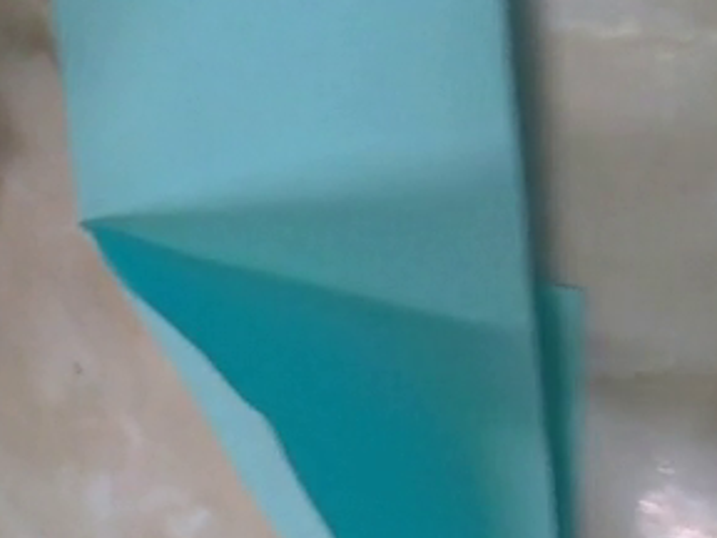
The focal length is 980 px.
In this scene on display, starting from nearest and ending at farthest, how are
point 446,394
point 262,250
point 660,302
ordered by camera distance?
point 660,302 < point 446,394 < point 262,250

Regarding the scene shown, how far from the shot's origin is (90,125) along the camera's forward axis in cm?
17.5

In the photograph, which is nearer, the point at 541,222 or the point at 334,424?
the point at 541,222

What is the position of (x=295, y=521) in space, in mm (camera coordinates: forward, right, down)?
(157, -10, 41)

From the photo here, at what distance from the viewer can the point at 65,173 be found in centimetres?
18.4

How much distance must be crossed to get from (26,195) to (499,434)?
0.378 feet

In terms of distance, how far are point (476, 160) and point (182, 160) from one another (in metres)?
0.059

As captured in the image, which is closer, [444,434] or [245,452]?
[444,434]

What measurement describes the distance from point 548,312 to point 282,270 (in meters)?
0.046

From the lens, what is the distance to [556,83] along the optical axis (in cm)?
11.0

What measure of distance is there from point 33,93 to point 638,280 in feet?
0.412

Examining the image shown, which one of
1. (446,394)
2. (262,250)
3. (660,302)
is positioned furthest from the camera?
(262,250)

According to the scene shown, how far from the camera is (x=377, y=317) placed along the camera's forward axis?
0.135 m

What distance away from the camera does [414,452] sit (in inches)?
5.28

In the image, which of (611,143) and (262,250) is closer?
(611,143)

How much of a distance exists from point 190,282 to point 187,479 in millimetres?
37

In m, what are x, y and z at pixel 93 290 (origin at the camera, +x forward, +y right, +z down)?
(0.186, -0.049, 0.004)

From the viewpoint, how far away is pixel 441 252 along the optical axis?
12.5 cm

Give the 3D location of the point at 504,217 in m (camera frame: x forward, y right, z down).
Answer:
(0.117, 0.018, -0.006)

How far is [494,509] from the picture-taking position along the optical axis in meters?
0.125

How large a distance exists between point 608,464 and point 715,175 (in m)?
0.037

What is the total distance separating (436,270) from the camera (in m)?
0.126

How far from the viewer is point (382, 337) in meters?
0.135
